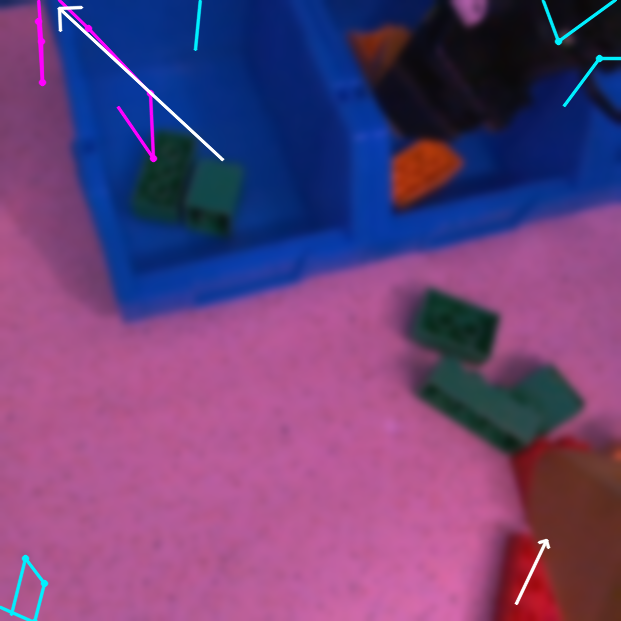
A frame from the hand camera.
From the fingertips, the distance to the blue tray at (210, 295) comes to 27.3 centimeters.
